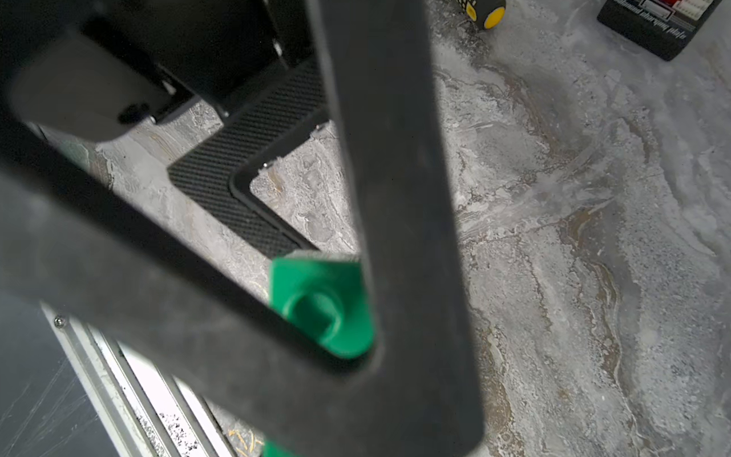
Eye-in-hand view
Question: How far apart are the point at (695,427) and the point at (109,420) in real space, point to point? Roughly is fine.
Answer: ~473mm.

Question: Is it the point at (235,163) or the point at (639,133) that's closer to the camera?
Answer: The point at (235,163).

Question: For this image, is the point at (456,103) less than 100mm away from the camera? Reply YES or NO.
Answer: NO.

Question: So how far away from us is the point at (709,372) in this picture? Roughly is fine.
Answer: ~281mm.

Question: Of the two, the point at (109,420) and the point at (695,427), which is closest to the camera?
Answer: The point at (695,427).

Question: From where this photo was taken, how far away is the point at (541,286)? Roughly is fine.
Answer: ~308mm.

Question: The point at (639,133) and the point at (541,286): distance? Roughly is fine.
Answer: ~139mm.

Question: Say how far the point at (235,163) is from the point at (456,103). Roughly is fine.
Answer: ~274mm.

